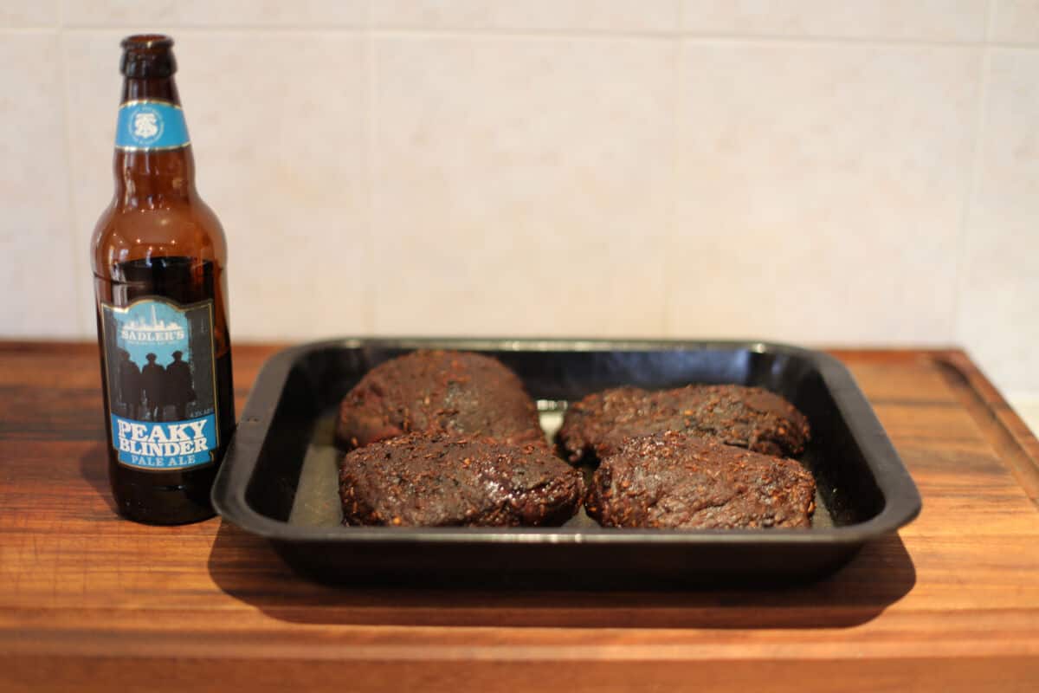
[request] What is the true 3D distance from the beer bottle at <161, 305> to the seasoned meat piece at <685, 415>?
a: 301 millimetres
b: 167 millimetres
[reply] a
[request] If I'm looking through this camera, how far away is the seasoned meat piece at <685, 415>?
a: 503 millimetres
b: 894 millimetres
c: 282 millimetres
[reply] b
[request] So how far away from us is the beer bottle at <161, 305> in this picture?
a: 1769 millimetres
b: 773 millimetres
c: 1170 millimetres
[reply] b
